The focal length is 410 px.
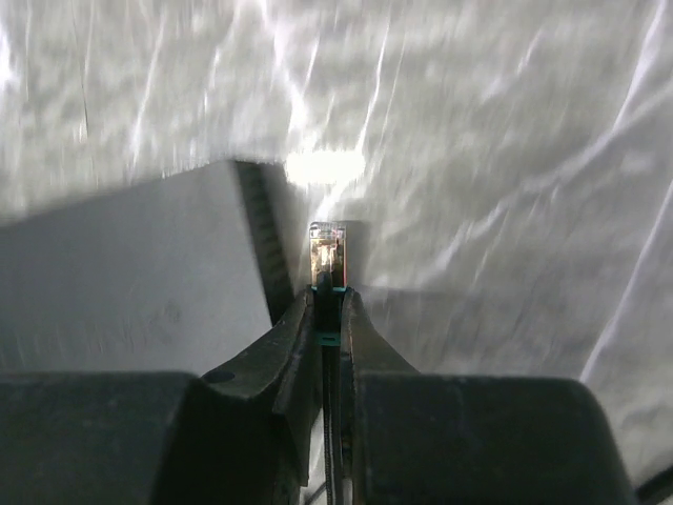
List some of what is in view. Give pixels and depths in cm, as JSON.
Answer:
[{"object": "plug", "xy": [328, 253], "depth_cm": 13.6}, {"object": "switch", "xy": [126, 274], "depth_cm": 14.1}]

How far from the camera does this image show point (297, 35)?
5.58 inches

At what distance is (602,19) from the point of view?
0.402ft

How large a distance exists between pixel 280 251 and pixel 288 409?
96 millimetres

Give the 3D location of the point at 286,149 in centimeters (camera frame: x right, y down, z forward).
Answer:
(-2.1, -3.6, 14.9)

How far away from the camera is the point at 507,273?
0.458 feet

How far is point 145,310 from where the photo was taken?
0.466ft

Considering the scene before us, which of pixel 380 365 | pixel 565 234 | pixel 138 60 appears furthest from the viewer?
pixel 138 60

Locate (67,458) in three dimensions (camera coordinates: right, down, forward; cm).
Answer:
(-2.0, 1.5, 3.0)

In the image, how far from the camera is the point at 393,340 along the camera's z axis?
0.151 m

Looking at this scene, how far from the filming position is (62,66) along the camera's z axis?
0.162 m

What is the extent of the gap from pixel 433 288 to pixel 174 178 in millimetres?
96

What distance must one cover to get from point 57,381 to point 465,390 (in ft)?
0.110

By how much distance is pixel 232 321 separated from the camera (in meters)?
0.137

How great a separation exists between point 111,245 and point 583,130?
15.9 centimetres

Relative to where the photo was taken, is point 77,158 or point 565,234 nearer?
point 565,234

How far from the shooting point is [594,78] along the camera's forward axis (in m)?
0.125

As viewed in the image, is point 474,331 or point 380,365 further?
point 474,331
